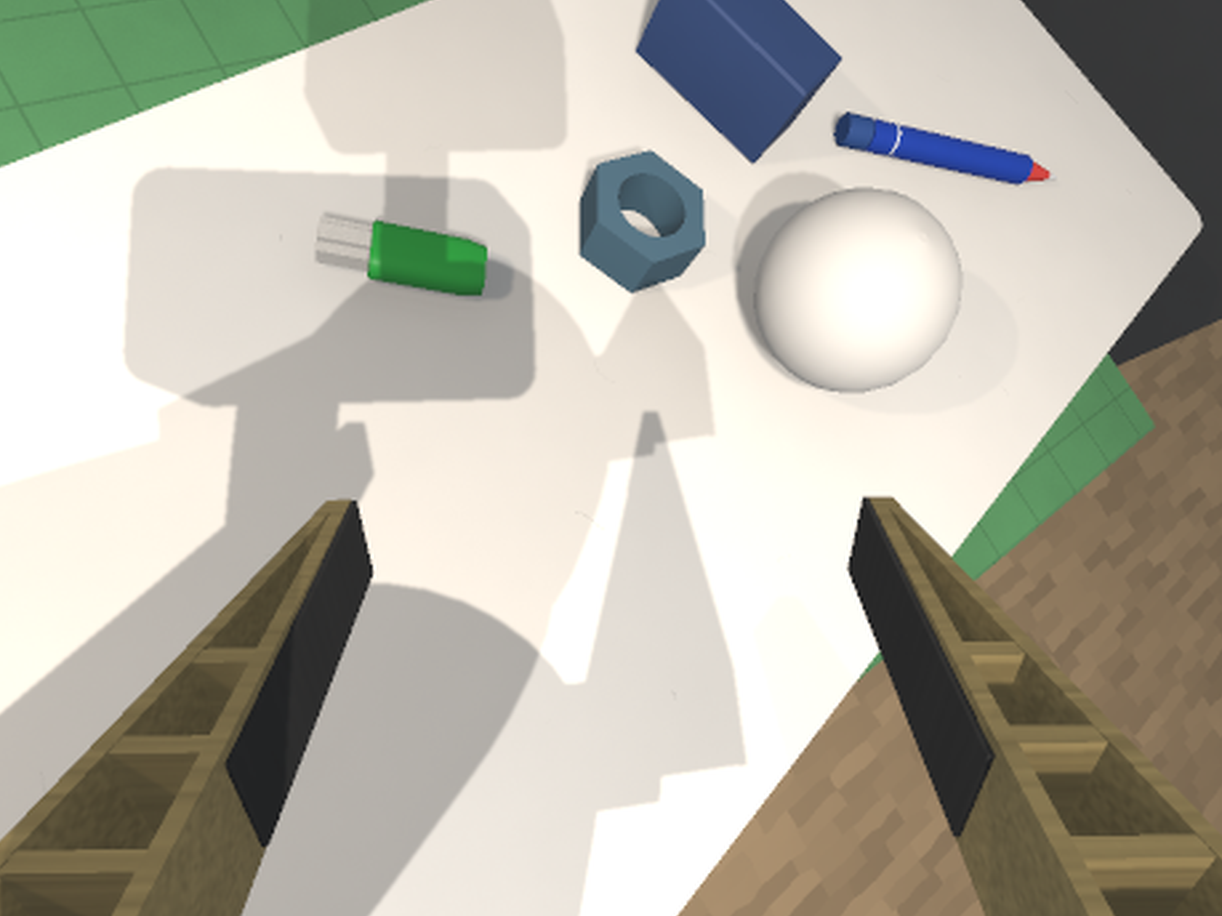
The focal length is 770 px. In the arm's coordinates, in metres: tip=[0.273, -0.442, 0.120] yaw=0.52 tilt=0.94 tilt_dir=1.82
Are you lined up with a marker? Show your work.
Marker: at (935, 150)
Spot straight below the gripper: (466, 629)
Gap right in the picture ≈ 0.190 m
Gap up in the picture ≈ 0.208 m
Picture right, in the arm's axes = (cos(yaw), sin(yaw)) = (cos(0.52), sin(0.52)) = (0.868, 0.497)
Picture up, in the arm's axes = (-sin(yaw), cos(yaw)) = (-0.497, 0.868)
Move = gap right * picture right + gap up * picture up = 0.190 * (0.868, 0.497) + 0.208 * (-0.497, 0.868) = (0.062, 0.275) m
New position = tip + move = (0.273, -0.442) + (0.062, 0.275) = (0.335, -0.167) m
Length of the move = sqrt(0.062^2 + 0.275^2) = 0.282 m
Lined up (within 0.02 m)? 0.282 >= 0.02, so no
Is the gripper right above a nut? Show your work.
Nut: at (656, 206)
Spot straight below the gripper: (466, 629)
Gap right in the picture ≈ 0.059 m
Gap up in the picture ≈ 0.149 m
Picture right, in the arm's axes = (cos(yaw), sin(yaw)) = (cos(0.52), sin(0.52)) = (0.868, 0.497)
Picture up, in the arm's axes = (-sin(yaw), cos(yaw)) = (-0.497, 0.868)
Move = gap right * picture right + gap up * picture up = 0.059 * (0.868, 0.497) + 0.149 * (-0.497, 0.868) = (-0.023, 0.159) m
New position = tip + move = (0.273, -0.442) + (-0.023, 0.159) = (0.250, -0.283) m
Length of the move = sqrt((-0.023)^2 + 0.159^2) = 0.161 m
Lined up (within 0.02 m)? 0.161 >= 0.02, so no
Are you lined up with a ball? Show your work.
Ball: at (858, 291)
Spot straight below the gripper: (466, 629)
Gap right in the picture ≈ 0.102 m
Gap up in the picture ≈ 0.095 m
Picture right, in the arm's axes = (cos(yaw), sin(yaw)) = (cos(0.52), sin(0.52)) = (0.868, 0.497)
Picture up, in the arm's axes = (-sin(yaw), cos(yaw)) = (-0.497, 0.868)
Move = gap right * picture right + gap up * picture up = 0.102 * (0.868, 0.497) + 0.095 * (-0.497, 0.868) = (0.041, 0.133) m
New position = tip + move = (0.273, -0.442) + (0.041, 0.133) = (0.314, -0.309) m
Length of the move = sqrt(0.041^2 + 0.133^2) = 0.139 m
Lined up (within 0.02 m)? 0.139 >= 0.02, so no
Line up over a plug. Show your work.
Plug: at (403, 256)
Spot straight below the gripper: (466, 629)
Gap right in the picture ≈ -0.026 m
Gap up in the picture ≈ 0.108 m
Picture right, in the arm's axes = (cos(yaw), sin(yaw)) = (cos(0.52), sin(0.52)) = (0.868, 0.497)
Picture up, in the arm's axes = (-sin(yaw), cos(yaw)) = (-0.497, 0.868)
Move = gap right * picture right + gap up * picture up = -0.026 * (0.868, 0.497) + 0.108 * (-0.497, 0.868) = (-0.076, 0.081) m
New position = tip + move = (0.273, -0.442) + (-0.076, 0.081) = (0.197, -0.361) m
Length of the move = sqrt((-0.076)^2 + 0.081^2) = 0.111 m
Lined up already (within 0.02 m)? 0.111 >= 0.02, so no
